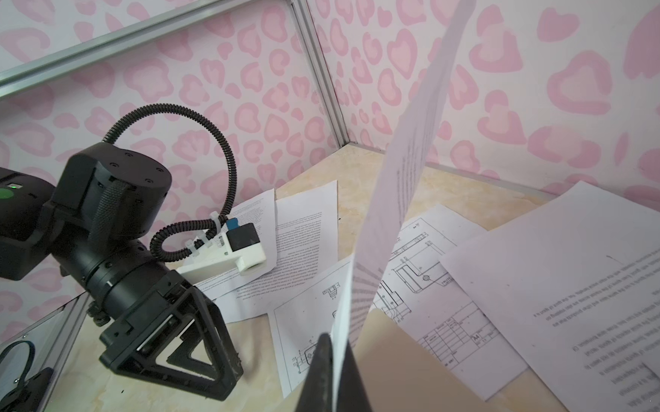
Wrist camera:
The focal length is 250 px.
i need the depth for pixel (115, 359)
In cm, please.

17

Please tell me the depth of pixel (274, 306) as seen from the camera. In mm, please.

354

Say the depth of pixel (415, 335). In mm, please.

258

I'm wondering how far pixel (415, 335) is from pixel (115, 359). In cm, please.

25

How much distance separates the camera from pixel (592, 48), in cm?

25

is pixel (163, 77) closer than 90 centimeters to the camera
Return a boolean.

true

